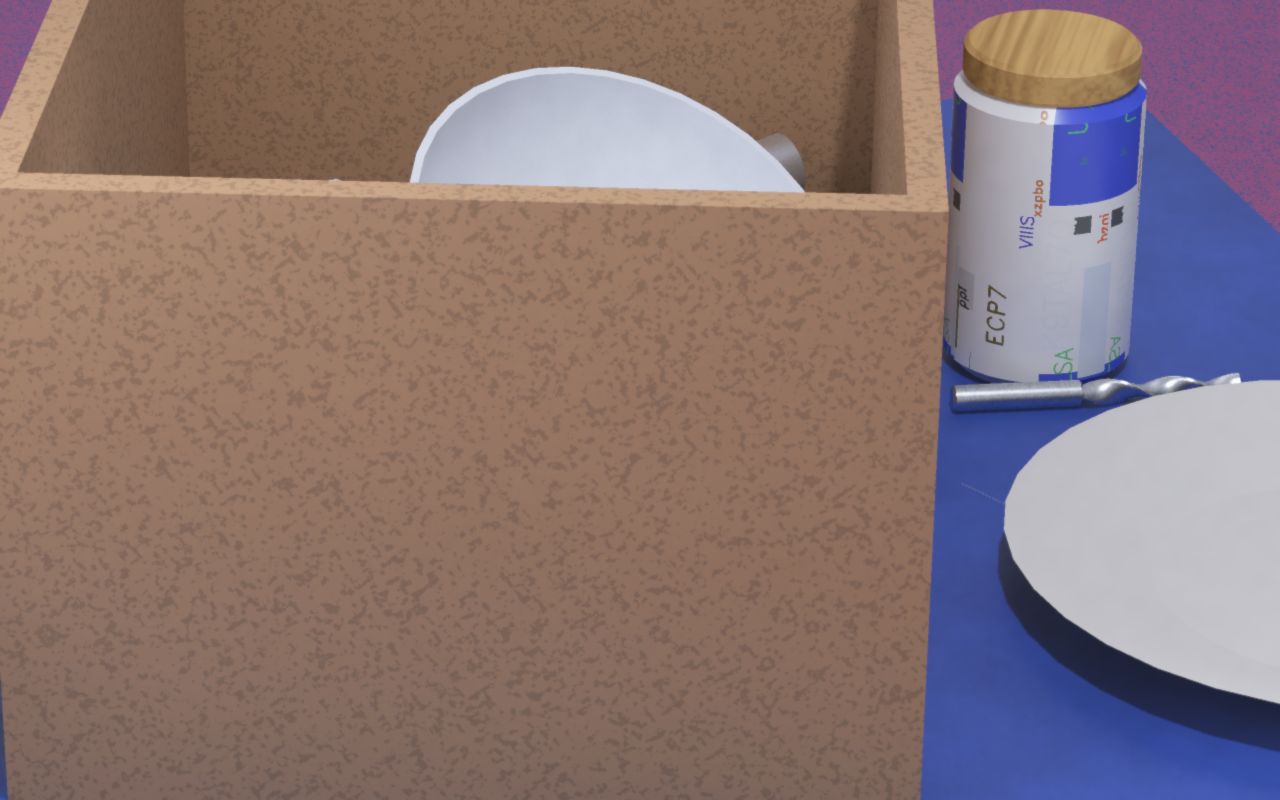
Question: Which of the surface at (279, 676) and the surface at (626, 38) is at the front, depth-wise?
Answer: The surface at (279, 676)

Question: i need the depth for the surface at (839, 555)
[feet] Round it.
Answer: 4 feet

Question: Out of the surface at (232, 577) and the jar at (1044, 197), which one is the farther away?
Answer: The jar at (1044, 197)

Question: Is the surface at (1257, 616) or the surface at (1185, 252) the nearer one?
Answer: The surface at (1257, 616)

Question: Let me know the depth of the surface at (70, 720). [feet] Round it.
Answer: 5 feet

